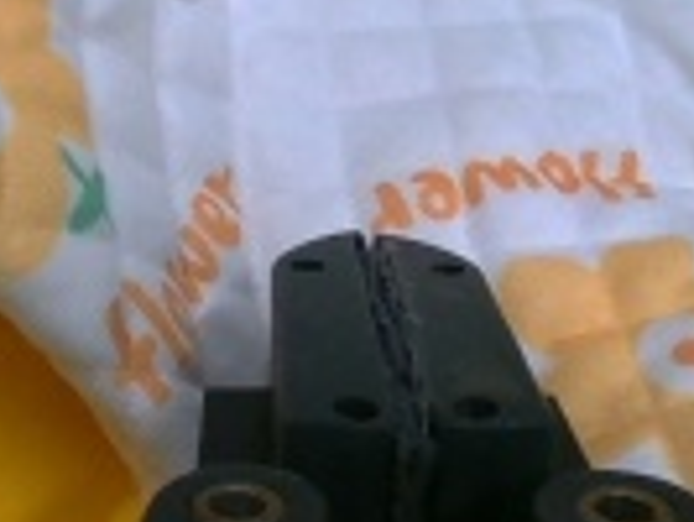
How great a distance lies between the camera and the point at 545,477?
3.04 inches

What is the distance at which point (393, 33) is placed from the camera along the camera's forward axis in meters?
0.12

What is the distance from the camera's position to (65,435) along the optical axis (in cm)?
9.8

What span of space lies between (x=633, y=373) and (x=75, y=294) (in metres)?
0.05

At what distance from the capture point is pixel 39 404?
0.321 feet

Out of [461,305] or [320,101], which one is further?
[320,101]

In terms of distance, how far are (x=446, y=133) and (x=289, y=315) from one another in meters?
0.03

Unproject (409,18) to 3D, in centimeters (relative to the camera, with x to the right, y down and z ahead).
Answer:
(0.7, -2.7, 12.5)

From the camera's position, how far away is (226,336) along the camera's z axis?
0.10m

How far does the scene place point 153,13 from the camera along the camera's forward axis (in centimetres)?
11.5

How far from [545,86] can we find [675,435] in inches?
1.58

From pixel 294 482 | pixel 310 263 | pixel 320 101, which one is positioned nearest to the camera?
pixel 294 482

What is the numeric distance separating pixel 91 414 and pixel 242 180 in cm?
2.7

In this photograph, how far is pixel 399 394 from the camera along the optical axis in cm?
8.2

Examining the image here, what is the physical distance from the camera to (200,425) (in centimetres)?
8.4

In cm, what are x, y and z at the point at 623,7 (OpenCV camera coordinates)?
(2.9, -2.7, 12.4)

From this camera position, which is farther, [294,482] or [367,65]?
[367,65]

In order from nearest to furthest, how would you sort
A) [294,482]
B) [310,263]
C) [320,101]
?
[294,482] < [310,263] < [320,101]

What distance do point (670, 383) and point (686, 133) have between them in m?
0.03

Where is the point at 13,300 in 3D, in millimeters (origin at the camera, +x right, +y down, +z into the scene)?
(-26, 3, 88)

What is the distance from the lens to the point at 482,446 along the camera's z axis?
77 millimetres

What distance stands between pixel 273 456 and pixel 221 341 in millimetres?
19
